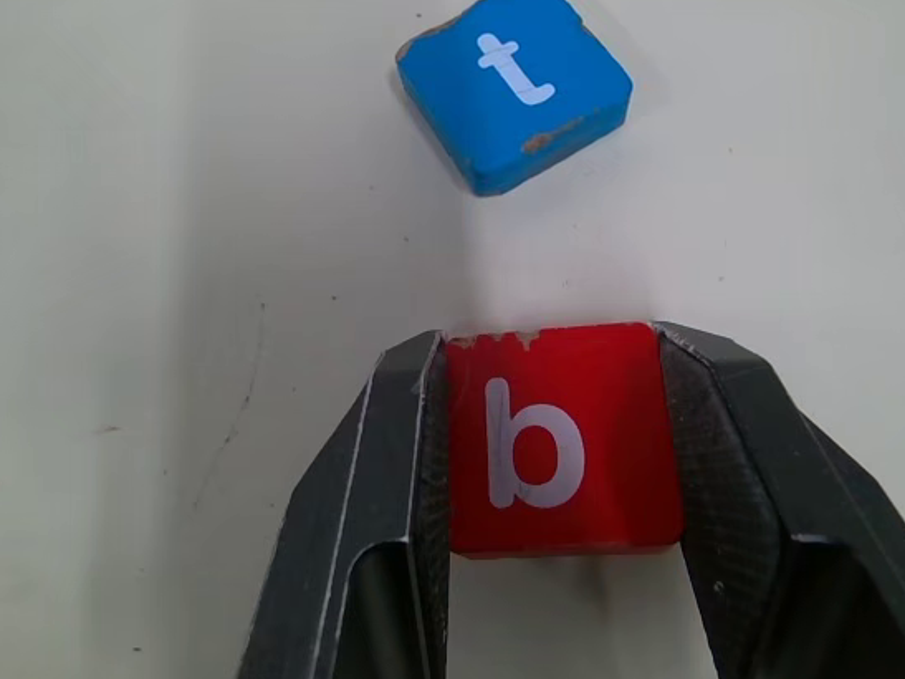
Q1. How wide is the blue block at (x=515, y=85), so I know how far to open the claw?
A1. 34 millimetres

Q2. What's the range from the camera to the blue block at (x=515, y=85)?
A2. 118 millimetres

